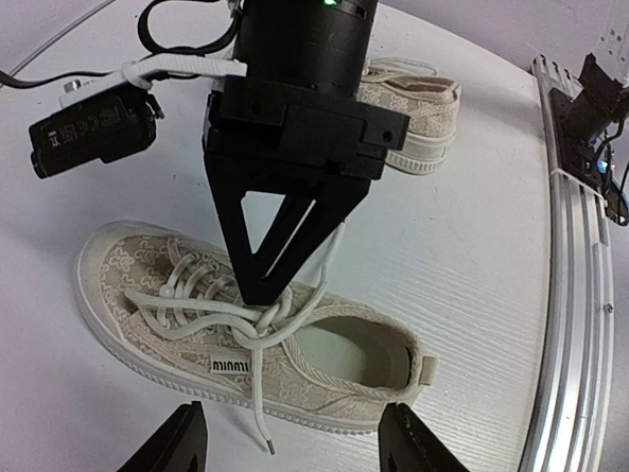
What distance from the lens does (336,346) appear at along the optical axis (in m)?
0.214

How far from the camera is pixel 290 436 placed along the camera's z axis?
0.220 m

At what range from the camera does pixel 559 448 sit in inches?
8.90

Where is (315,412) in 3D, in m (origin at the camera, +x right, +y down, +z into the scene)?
(0.001, 0.097, 0.184)

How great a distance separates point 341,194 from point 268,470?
188 mm

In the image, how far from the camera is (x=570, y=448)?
22.6 cm

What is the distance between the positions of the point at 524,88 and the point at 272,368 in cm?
57.2

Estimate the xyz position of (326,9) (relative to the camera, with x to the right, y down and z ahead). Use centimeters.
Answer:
(0.5, -8.6, 11.8)

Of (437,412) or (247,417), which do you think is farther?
(437,412)

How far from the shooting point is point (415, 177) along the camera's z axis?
1.138ft

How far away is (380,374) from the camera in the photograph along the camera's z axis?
0.212 meters

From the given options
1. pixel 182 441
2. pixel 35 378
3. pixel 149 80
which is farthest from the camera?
pixel 35 378

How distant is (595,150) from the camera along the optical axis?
41.7 centimetres

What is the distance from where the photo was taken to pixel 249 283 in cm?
17.3

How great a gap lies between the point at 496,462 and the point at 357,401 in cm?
16.4

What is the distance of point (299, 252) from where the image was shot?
170 mm

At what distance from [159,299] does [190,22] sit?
41.6 centimetres

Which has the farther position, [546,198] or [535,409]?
[546,198]

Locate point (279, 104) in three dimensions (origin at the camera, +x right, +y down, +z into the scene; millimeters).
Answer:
(-11, -41, 107)

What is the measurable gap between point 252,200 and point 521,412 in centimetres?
29.7

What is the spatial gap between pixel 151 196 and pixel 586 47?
28.67 inches

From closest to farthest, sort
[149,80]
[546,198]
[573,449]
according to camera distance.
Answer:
[149,80]
[573,449]
[546,198]

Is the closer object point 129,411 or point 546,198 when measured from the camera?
point 129,411
